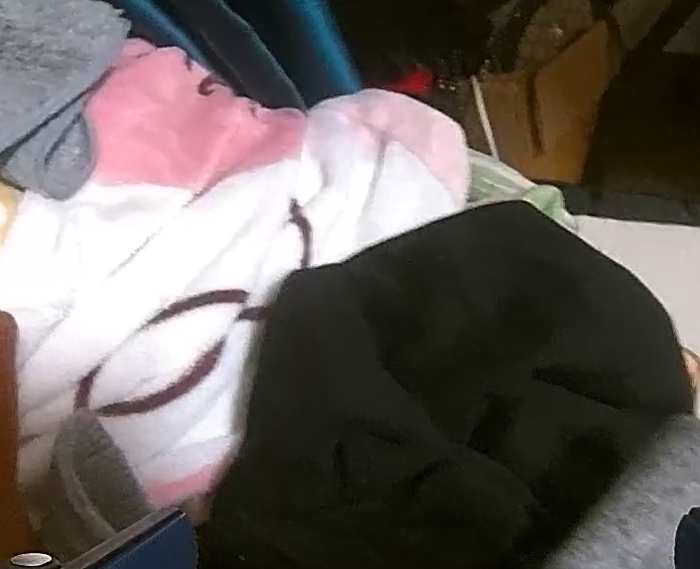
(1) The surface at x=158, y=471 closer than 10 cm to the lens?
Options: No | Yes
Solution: No
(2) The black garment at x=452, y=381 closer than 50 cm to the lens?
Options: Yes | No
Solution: Yes
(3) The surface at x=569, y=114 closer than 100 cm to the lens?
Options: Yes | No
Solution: Yes
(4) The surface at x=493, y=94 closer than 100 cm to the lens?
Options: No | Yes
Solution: Yes
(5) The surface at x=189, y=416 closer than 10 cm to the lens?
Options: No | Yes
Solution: No
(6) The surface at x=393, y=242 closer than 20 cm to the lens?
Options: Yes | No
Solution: No
